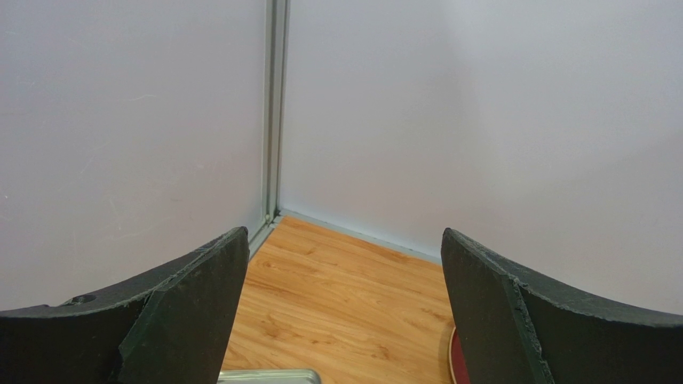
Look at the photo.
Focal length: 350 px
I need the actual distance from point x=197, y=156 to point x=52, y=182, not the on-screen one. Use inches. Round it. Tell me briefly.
8 inches

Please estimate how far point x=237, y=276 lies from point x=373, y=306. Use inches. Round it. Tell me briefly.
Estimated: 21 inches.

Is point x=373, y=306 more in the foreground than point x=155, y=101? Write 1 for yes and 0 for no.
0

